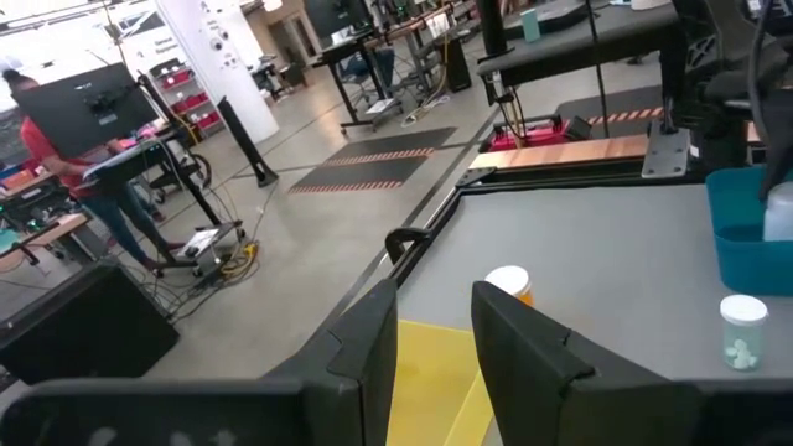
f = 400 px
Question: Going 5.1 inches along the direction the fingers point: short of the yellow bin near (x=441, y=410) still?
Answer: yes

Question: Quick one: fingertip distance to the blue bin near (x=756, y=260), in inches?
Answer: 15.4 inches

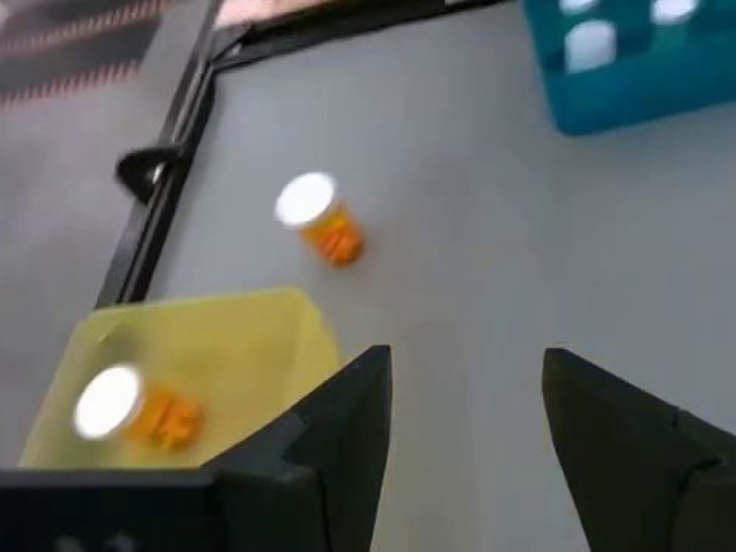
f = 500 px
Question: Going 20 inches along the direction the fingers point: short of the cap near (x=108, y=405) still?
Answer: no

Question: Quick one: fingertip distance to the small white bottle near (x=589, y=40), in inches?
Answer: 12.9 inches

